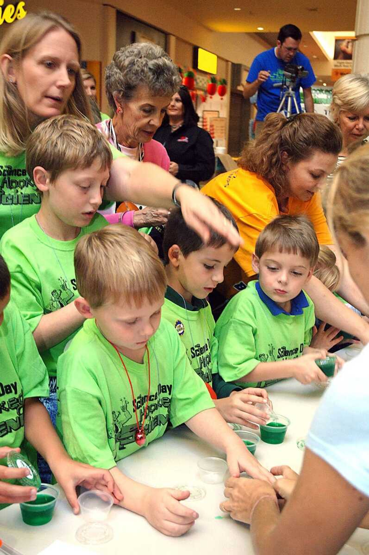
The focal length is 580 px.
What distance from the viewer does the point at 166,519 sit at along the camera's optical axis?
1.22 meters

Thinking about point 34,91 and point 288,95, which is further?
point 288,95

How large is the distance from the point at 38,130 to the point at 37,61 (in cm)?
24

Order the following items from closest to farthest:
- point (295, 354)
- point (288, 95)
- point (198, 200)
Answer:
point (198, 200) → point (295, 354) → point (288, 95)

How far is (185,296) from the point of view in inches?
79.6

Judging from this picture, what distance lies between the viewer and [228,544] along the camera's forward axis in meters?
1.20

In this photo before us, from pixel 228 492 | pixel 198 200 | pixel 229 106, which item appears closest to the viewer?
pixel 228 492

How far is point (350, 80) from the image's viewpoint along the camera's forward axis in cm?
349

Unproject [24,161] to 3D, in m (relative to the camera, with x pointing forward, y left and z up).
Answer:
(1.93, 0.53, 0.38)

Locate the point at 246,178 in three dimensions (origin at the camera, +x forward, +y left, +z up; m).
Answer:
(2.70, -0.29, 0.46)

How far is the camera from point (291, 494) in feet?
2.98

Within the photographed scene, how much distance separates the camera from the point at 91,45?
9.71 m

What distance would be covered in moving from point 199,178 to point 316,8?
27.0 ft

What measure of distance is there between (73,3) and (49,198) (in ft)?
28.3

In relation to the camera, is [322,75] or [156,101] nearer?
[156,101]

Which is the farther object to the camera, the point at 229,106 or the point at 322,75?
the point at 322,75

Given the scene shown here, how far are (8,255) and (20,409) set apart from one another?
468 millimetres

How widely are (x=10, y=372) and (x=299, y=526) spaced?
856mm

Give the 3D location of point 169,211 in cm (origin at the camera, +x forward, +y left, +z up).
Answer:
(215, 5, 24)

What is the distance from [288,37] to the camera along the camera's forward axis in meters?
5.98

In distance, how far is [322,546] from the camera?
88 cm

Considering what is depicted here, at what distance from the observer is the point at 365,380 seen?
824 mm

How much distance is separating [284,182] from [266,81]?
4060 millimetres
